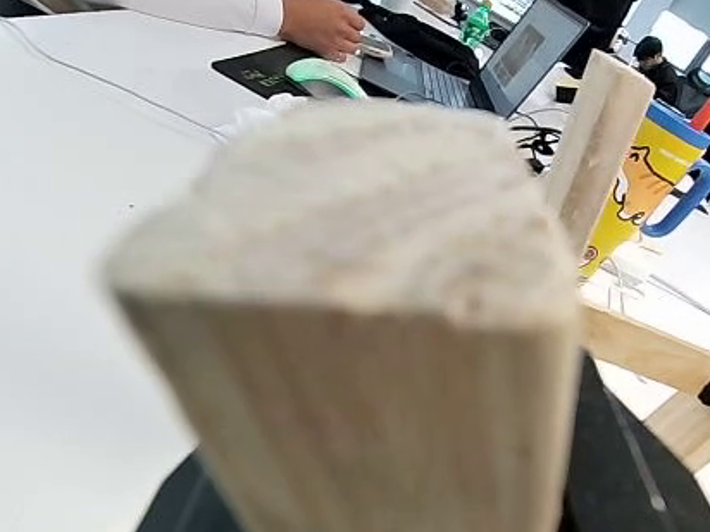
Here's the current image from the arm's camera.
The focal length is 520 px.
- For this image, determine the depth of the spot at [164, 71].
[A] 56.3 centimeters
[B] 111.1 centimeters
[C] 219.0 centimeters
[D] 28.6 centimeters
- A
- camera to the square end grain seen at [374, 365] distance pls
[A] 7.7 centimeters
[B] 4.5 centimeters
[C] 2.7 centimeters
- B
- Tell me the distance between the camera and the spot at [324, 327].
[A] 2.0 centimeters
[B] 0.9 centimeters
[C] 4.4 centimeters
- C
- In terms of distance to the camera, which is greater: the spot at [95, 350] or the spot at [343, 11]?
[A] the spot at [343, 11]
[B] the spot at [95, 350]
- A
